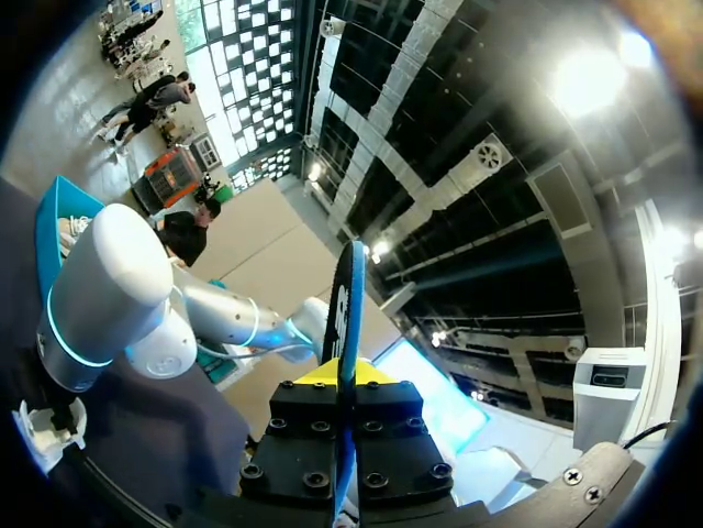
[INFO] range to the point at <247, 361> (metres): 1.5
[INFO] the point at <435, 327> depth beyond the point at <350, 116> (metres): 2.5
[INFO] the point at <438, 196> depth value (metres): 4.7
